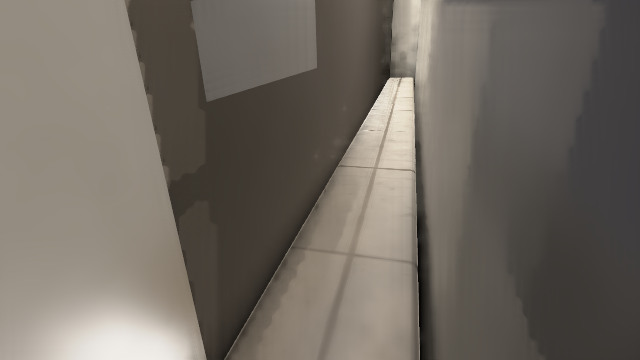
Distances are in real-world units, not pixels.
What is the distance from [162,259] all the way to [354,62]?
0.726 meters

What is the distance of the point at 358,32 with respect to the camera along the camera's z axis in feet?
2.755

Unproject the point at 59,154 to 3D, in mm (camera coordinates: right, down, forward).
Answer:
(-105, -10, 133)

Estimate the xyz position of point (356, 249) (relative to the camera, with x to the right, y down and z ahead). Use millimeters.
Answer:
(45, 86, 407)

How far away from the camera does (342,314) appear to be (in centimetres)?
31.1

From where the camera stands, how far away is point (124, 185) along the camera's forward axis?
165 millimetres

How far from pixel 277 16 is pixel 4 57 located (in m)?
0.263

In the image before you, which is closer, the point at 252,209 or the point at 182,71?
the point at 182,71

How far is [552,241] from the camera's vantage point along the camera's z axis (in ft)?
0.254

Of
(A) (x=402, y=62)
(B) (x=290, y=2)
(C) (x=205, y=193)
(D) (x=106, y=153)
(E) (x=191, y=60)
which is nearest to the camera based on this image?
(D) (x=106, y=153)

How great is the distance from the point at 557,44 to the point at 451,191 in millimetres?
166

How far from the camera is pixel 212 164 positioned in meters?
0.240

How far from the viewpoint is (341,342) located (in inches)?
11.11

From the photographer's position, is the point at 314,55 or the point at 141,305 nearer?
the point at 141,305

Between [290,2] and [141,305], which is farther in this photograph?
[290,2]

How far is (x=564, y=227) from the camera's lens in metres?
0.072

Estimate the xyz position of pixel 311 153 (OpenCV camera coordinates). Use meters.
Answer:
(-0.013, -0.040, 0.495)

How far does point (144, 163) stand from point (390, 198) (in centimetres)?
41.6

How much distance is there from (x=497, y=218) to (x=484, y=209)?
0.020 metres

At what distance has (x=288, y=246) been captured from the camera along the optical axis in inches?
16.61

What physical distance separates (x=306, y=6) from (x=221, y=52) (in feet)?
0.752

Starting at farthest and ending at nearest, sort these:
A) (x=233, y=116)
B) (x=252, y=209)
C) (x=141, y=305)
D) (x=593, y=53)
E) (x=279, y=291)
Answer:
(x=279, y=291) → (x=252, y=209) → (x=233, y=116) → (x=141, y=305) → (x=593, y=53)

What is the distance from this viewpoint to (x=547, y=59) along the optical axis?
0.088 meters
